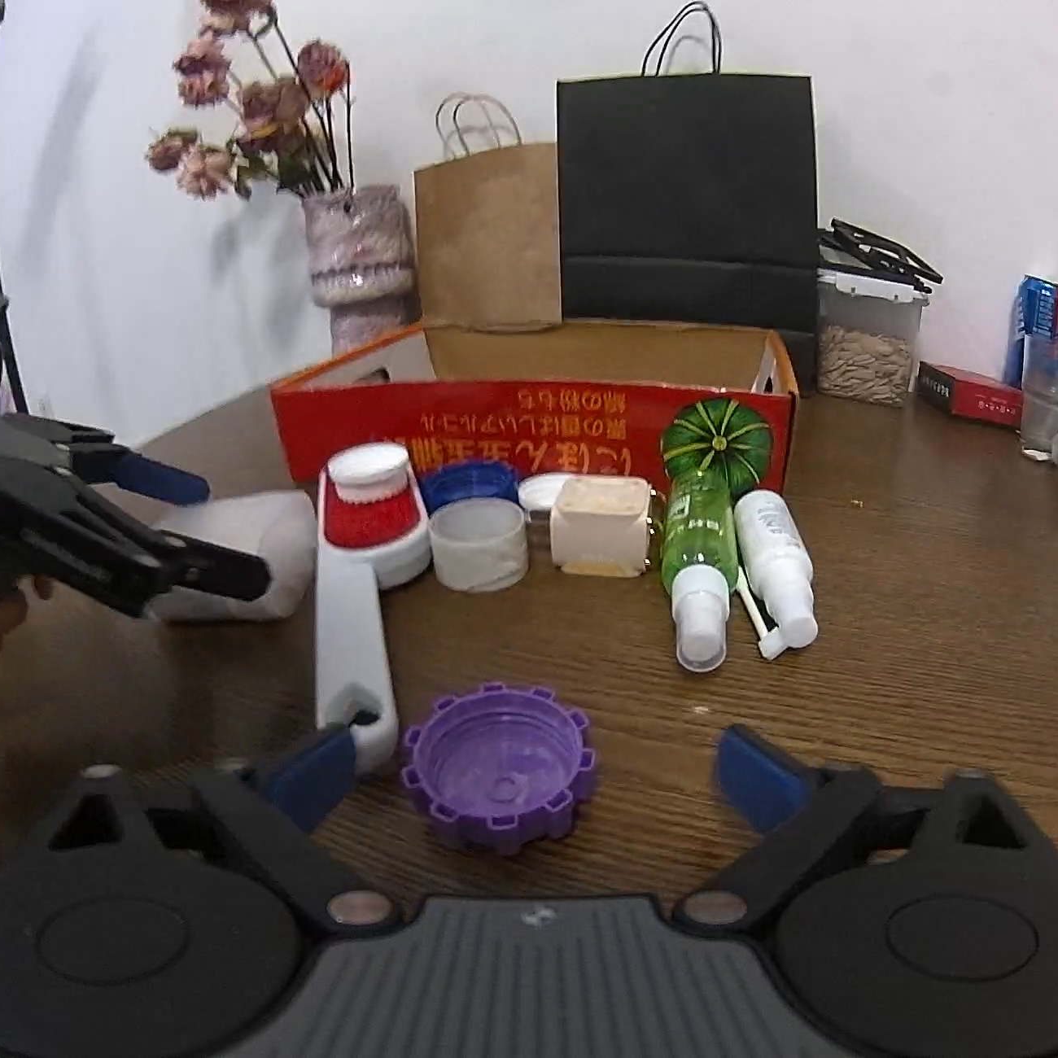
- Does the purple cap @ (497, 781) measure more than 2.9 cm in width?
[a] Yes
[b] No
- [a] Yes
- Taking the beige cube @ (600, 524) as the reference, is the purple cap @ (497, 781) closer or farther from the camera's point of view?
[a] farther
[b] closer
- [b] closer
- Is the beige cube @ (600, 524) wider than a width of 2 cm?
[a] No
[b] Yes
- [b] Yes
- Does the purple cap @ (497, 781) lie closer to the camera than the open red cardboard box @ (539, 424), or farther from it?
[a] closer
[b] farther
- [a] closer
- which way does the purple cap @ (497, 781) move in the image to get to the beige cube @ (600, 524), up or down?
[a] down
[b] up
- [b] up
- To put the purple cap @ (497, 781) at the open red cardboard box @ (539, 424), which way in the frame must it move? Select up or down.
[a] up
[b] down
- [a] up
